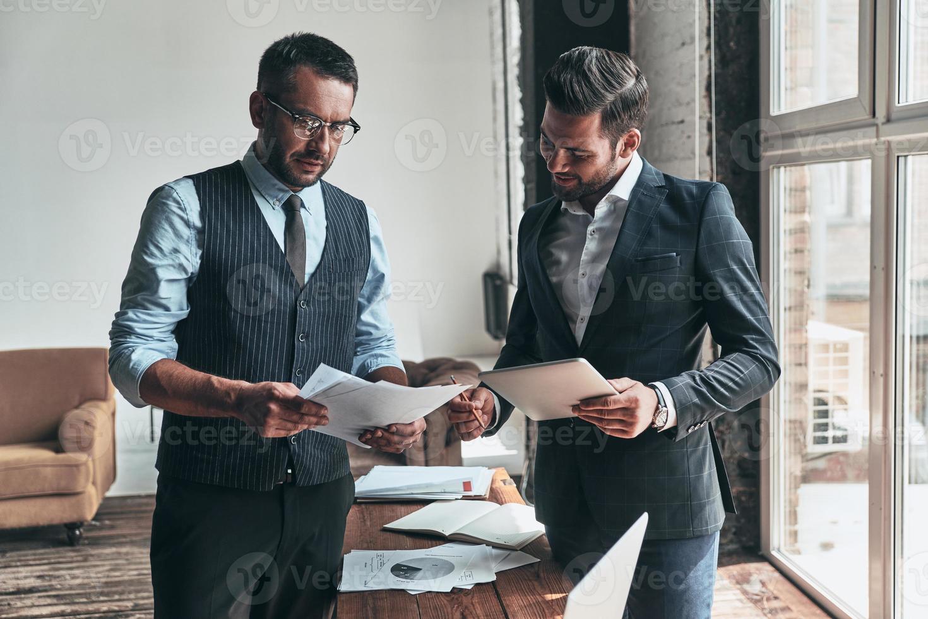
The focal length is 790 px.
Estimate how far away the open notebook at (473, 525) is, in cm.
171.5
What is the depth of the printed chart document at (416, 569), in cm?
150.1
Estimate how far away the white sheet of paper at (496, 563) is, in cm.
154.5
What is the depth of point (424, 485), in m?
1.99
